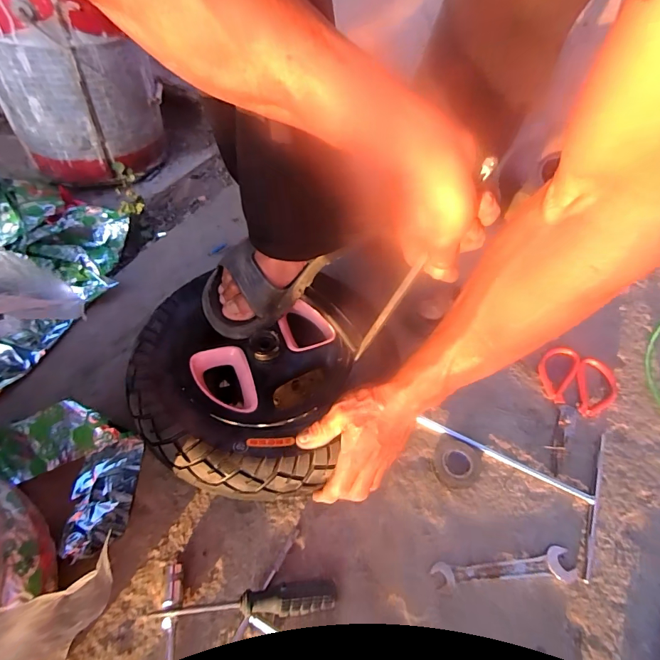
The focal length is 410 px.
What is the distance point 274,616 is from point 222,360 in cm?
28.5

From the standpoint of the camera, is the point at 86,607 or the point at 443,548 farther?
the point at 443,548

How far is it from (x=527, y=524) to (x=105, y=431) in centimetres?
51.6

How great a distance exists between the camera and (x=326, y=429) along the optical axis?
1.406 ft

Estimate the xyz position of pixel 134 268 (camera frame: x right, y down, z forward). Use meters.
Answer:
(-0.352, -0.111, 0.732)

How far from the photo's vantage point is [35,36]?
610 millimetres

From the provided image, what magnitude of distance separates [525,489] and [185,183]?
2.763 feet

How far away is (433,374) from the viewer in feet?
1.182

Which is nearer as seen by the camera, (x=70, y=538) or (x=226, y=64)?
(x=226, y=64)

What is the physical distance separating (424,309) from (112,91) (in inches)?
25.76

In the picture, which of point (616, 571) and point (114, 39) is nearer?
point (616, 571)

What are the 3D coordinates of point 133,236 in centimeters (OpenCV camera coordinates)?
(-37.0, -17.6, 76.4)

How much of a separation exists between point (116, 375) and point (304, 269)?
308mm

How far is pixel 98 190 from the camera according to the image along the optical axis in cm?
80.6

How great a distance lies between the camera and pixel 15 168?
0.983 metres

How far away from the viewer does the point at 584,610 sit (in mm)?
429

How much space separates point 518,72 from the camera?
0.344m

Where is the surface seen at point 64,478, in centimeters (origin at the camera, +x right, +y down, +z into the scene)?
(-32.1, 18.0, 49.0)

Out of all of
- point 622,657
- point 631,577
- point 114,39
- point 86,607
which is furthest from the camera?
point 114,39

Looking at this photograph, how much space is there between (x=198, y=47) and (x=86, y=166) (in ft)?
2.181

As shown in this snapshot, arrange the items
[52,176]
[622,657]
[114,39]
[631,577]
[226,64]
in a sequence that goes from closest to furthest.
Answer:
[226,64], [622,657], [631,577], [114,39], [52,176]

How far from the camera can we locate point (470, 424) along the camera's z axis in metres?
0.555

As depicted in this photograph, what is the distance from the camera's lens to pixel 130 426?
0.513 meters
